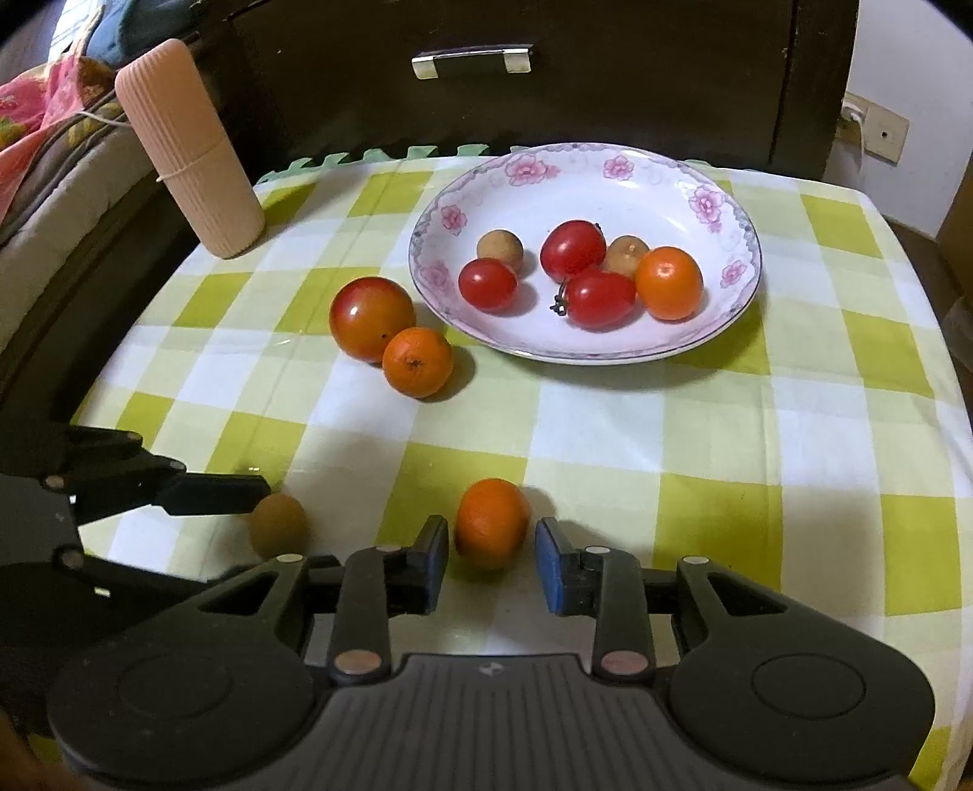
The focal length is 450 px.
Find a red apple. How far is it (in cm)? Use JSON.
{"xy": [371, 317], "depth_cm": 20.4}
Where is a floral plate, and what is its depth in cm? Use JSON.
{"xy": [738, 243], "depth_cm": 19.9}
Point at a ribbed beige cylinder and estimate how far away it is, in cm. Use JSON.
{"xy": [194, 159], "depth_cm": 22.4}
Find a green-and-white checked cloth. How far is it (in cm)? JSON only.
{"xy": [699, 426], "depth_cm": 18.5}
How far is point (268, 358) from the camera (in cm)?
24.6
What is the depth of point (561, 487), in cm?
18.4
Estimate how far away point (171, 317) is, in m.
0.284
